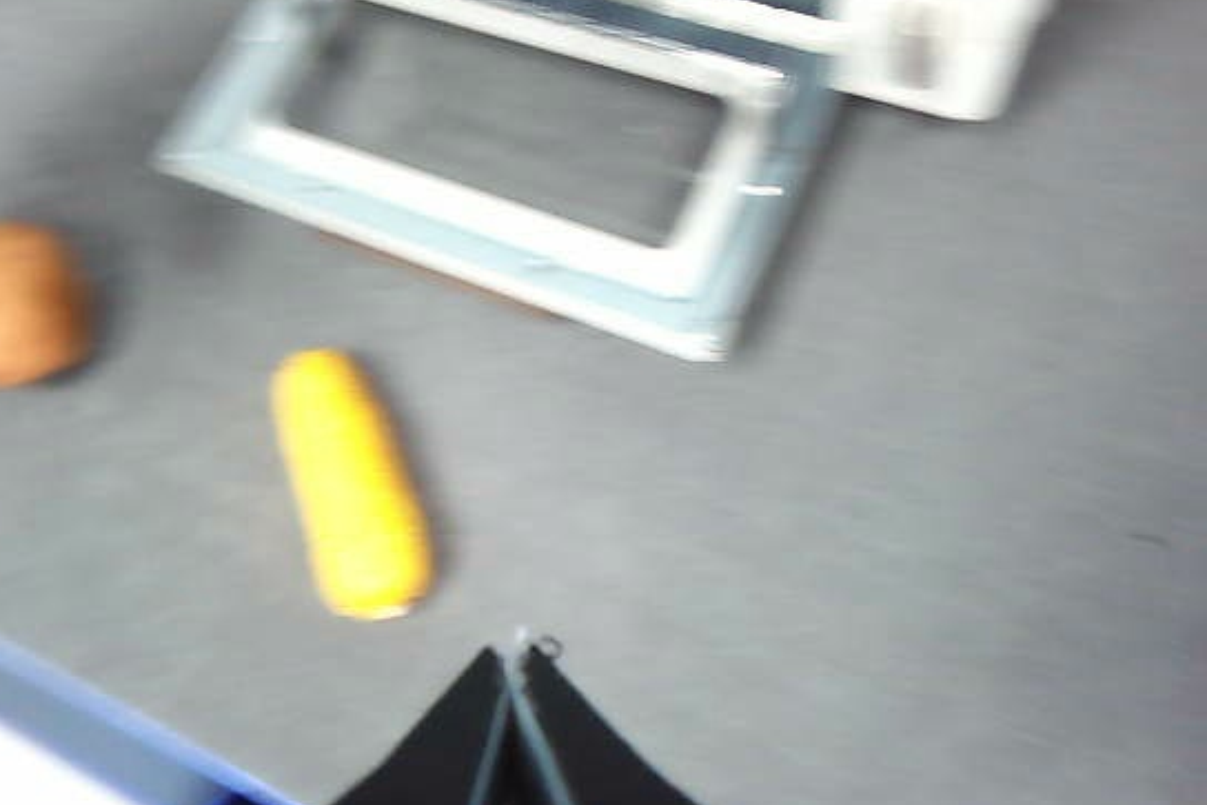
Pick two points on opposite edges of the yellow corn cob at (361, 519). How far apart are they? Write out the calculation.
Real size ≈ 13.0 cm
Opposite edges: (318, 352), (386, 616)
Size in the image = √((386 - 318)² + (616 - 352)²) = 273 px
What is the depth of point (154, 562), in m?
0.484
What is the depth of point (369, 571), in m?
0.426
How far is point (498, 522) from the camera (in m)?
0.461
